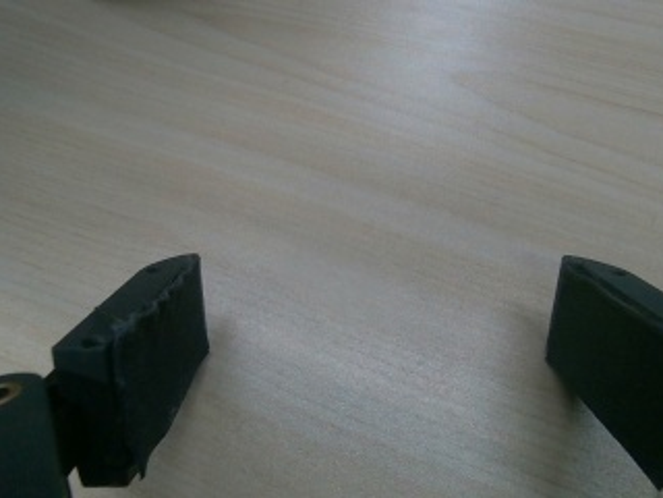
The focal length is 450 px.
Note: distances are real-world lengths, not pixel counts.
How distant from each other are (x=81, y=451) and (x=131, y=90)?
116 mm

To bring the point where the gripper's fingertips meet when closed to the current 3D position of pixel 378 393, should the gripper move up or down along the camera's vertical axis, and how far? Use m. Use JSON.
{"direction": "down", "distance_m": 0.025}

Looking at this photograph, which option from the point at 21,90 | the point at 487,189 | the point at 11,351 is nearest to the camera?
the point at 11,351

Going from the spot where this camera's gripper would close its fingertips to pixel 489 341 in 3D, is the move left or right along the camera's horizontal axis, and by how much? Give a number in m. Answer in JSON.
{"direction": "right", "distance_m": 0.027}

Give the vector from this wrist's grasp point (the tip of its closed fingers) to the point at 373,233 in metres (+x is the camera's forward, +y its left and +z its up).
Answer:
(0.005, -0.001, 0.010)

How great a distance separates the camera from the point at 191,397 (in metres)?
0.098

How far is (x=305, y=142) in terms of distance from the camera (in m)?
0.132

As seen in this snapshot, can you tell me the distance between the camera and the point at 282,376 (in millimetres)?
100

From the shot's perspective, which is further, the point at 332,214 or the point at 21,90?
the point at 21,90

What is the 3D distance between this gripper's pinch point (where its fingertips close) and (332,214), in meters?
0.020

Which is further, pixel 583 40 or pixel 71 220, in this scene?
pixel 583 40

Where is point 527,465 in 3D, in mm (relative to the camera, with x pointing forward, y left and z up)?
(91, -40, -44)

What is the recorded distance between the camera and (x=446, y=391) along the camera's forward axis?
0.098 meters

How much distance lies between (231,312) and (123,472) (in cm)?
4.7

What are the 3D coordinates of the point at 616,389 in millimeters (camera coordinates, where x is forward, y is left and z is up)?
(71, -45, -22)

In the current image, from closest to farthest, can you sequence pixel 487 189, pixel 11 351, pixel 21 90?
pixel 11 351, pixel 487 189, pixel 21 90

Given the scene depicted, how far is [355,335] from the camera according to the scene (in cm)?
10.4

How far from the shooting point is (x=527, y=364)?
0.331ft

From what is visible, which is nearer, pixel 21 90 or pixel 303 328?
pixel 303 328

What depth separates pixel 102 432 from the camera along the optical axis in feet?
0.201

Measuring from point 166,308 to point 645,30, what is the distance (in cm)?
18.2

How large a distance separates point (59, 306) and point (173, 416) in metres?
0.053

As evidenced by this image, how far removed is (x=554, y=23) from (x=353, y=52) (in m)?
0.073

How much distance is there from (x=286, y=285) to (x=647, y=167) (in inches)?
4.25

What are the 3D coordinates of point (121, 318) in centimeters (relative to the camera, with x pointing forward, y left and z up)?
(6.4, 3.0, -1.0)

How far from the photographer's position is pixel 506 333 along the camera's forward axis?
0.342 feet

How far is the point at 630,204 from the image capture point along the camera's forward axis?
0.121 m
